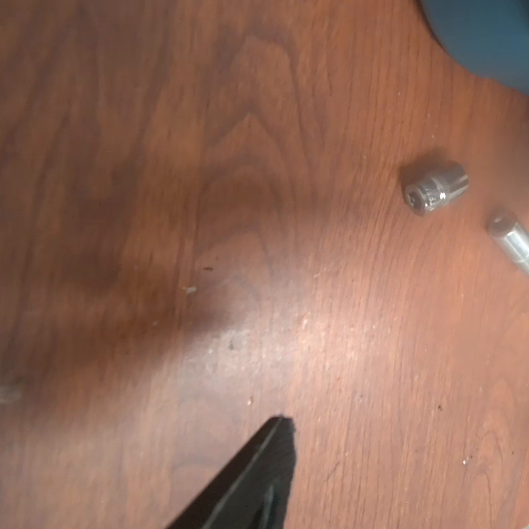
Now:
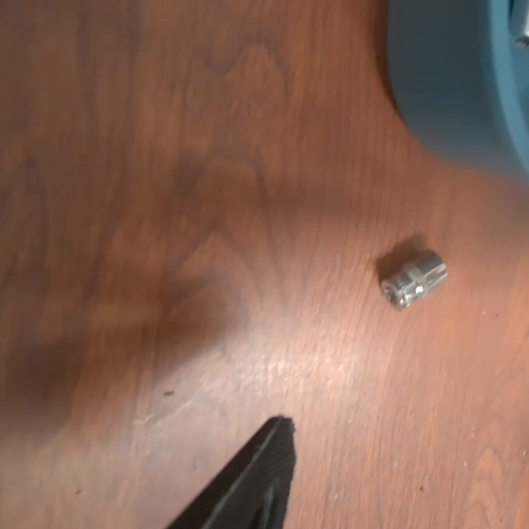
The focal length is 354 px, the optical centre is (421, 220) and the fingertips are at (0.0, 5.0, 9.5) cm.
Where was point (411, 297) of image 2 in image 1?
[435, 203]
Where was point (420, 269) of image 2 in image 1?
[443, 177]
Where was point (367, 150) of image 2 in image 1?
[393, 51]
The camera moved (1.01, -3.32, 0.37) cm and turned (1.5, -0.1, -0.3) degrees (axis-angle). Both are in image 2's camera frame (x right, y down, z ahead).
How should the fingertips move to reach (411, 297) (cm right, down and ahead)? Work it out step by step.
Match in image 1: (435, 203)
Lens distortion: small
Without the rotation = (435, 203) rotated by (-1.5, 0.1, 0.3) degrees = (436, 212)
Parallax in y = 212 - 297 = -85 px
Pixels from centre = 212 - 220 = -8 px
Depth = (focal length × move down - pixels from centre × move ahead) / parallax = (354 × (-3.32) - (-8) × 0.37) / (-85) = (-1175.28 - (-2.96)) / (-85) = -1172.32 / (-85) = 13.8 cm
Right of the camera ≈ -0.4 cm
Down from the camera ≈ 2.8 cm
From the fingertips = (right, down, depth) - fingertips = (-0.4, 2.8, 13.8) - (0.0, 5.0, 9.5) = (-0.4, -2.2, 4.3) cm
Between the fingers? no
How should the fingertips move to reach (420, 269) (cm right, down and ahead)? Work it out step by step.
Match in image 1: (443, 177)
Lens distortion: small
Without the rotation = (443, 177) rotated by (-1.5, 0.1, 0.3) degrees = (444, 186)
Parallax in y = 186 - 269 = -83 px
Pixels from centre = 186 - 220 = -34 px
Depth = (focal length × move down - pixels from centre × move ahead) / parallax = (354 × (-3.32) - (-34) × 0.37) / (-83) = (-1175.28 - (-12.58)) / (-83) = -1162.7 / (-83) = 14.0 cm
Right of the camera ≈ 0.0 cm
Down from the camera ≈ 1.8 cm
From the fingertips = (right, down, depth) - fingertips = (0.0, 1.8, 14.0) - (0.0, 5.0, 9.5) = (0.0, -3.2, 4.5) cm
Between the fingers? no
